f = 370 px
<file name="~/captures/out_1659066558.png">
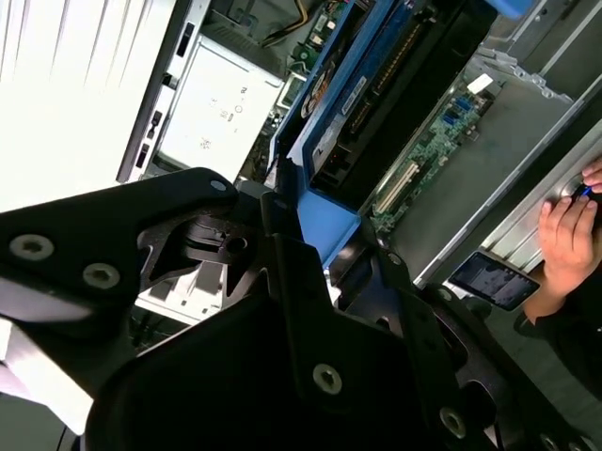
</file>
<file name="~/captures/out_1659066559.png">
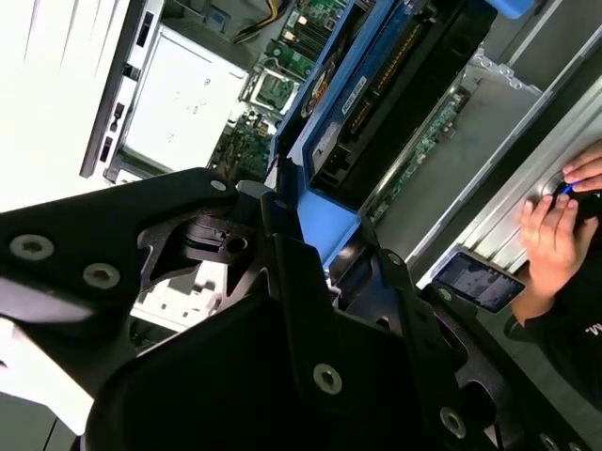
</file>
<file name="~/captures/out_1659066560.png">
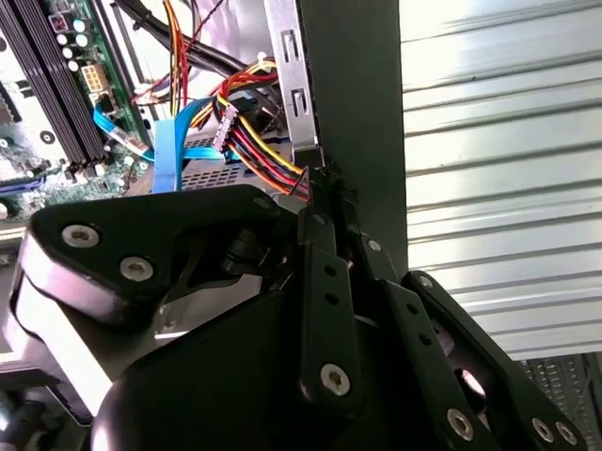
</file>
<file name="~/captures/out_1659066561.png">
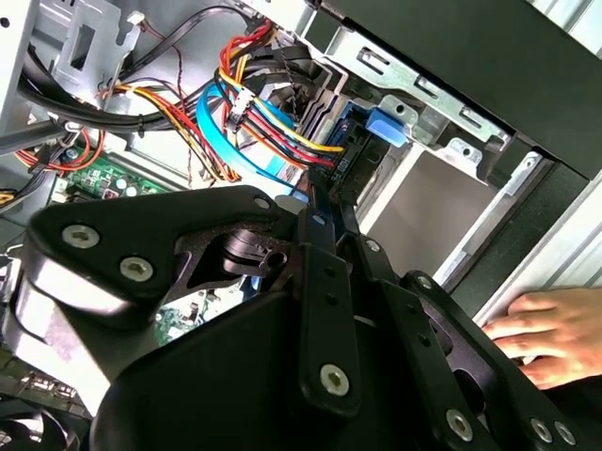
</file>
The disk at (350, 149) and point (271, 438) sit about 125 mm from each other.
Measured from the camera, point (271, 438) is 58 mm away.
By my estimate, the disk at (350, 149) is 161 mm from the camera.
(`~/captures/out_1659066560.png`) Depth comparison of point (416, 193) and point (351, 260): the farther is point (416, 193).
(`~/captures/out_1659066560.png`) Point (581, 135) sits 342 mm from the camera.
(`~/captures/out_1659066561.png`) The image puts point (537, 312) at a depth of 378 mm.
